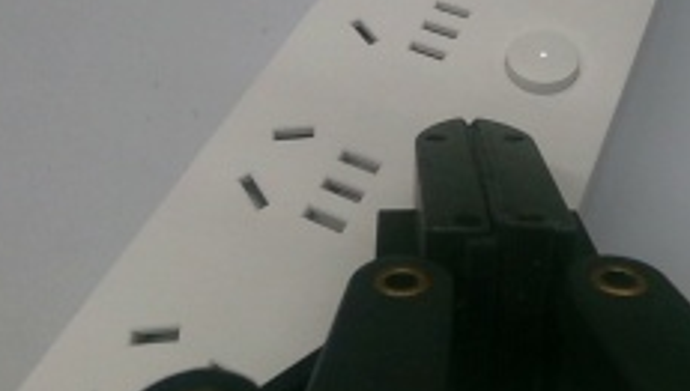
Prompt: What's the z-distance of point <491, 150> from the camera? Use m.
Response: About 0.089 m.

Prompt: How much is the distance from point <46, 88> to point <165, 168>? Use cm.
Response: Close to 4.6 cm.

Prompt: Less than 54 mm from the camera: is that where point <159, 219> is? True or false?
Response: False

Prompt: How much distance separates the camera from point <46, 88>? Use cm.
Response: It's about 17.8 cm away.

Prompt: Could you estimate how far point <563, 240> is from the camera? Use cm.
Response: That's 7.4 cm.

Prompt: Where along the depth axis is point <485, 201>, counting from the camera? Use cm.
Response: 8.0 cm, roughly.

